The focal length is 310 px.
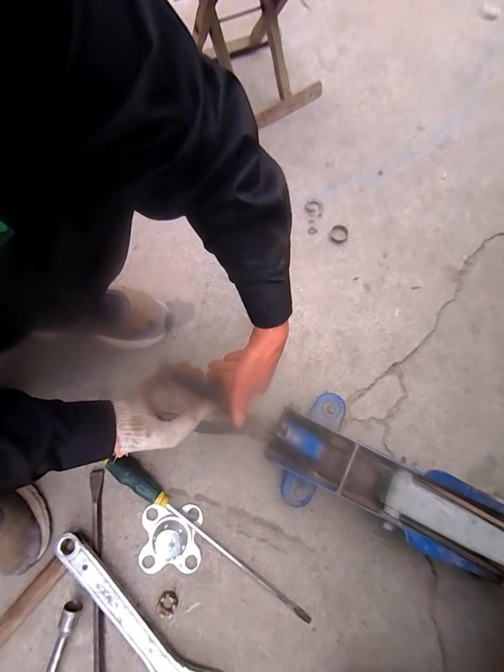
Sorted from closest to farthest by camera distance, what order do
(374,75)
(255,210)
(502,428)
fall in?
(255,210), (502,428), (374,75)

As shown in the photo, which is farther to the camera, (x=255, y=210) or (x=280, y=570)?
(x=280, y=570)

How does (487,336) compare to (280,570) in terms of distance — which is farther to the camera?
(487,336)

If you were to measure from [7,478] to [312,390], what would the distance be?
0.454 metres

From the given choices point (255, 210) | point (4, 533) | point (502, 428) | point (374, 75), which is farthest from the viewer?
point (374, 75)

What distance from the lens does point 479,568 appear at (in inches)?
17.19

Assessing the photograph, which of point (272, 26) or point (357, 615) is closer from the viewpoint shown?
point (357, 615)

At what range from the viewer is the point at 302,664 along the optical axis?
491 mm

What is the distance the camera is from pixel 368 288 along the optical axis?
24.75 inches

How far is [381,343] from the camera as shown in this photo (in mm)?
603

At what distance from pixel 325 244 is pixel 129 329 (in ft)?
1.401

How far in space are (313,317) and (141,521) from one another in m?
0.474

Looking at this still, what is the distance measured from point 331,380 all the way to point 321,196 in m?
0.394

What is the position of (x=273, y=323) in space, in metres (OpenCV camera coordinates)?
(0.027, -0.017, 0.387)

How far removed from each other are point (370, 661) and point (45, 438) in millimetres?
585

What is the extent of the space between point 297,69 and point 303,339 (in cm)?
69.4

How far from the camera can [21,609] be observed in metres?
0.474

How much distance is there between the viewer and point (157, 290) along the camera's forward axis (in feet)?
2.030

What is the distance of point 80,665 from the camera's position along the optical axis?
1.576ft

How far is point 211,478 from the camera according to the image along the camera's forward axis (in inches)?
21.76

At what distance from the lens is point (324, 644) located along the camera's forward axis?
0.497 meters

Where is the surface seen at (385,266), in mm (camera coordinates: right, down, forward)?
(278, -146, 638)

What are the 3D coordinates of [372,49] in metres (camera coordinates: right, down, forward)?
(0.298, -0.717, 0.740)
